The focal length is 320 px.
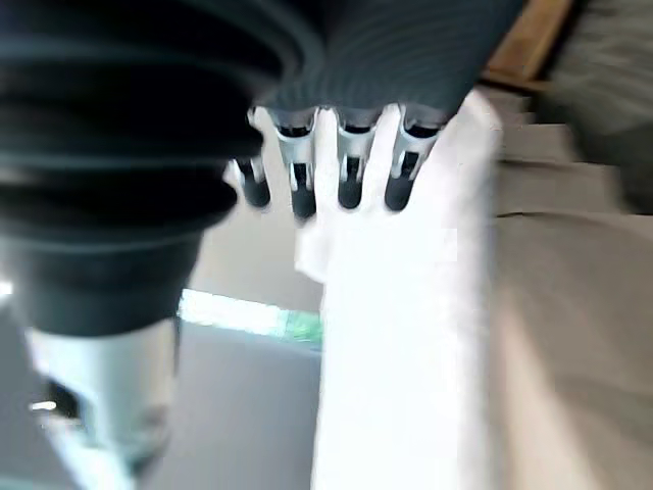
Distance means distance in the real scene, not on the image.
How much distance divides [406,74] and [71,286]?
0.269 ft

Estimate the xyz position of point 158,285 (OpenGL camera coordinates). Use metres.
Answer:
(-0.030, -0.005, -0.064)

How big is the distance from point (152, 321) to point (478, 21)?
9.2 centimetres

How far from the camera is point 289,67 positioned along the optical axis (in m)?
0.06

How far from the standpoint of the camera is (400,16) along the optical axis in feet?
0.22

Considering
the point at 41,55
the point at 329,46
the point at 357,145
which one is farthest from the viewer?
the point at 357,145

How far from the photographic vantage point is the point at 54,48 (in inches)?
1.64

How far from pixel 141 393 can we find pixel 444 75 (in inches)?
4.05

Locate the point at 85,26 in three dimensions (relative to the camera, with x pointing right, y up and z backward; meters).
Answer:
(-0.028, 0.029, -0.040)

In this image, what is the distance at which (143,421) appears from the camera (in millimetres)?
82

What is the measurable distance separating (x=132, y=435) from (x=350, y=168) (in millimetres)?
139

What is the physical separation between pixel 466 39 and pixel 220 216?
0.06 m

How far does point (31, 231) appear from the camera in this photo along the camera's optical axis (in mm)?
49

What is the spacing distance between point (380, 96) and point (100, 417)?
0.10m

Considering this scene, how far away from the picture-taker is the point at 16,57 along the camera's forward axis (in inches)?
1.67

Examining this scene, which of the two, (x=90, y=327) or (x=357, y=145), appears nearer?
(x=90, y=327)

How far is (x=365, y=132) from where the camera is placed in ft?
0.46

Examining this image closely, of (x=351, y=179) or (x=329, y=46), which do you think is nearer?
(x=329, y=46)

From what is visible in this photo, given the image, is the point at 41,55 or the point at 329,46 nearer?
the point at 41,55

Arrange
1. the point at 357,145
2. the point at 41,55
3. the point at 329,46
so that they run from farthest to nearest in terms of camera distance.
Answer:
the point at 357,145, the point at 329,46, the point at 41,55

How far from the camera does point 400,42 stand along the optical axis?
2.61 inches

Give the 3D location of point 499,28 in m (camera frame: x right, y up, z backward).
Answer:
(0.039, 0.048, -0.067)

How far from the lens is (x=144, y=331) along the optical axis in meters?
0.07
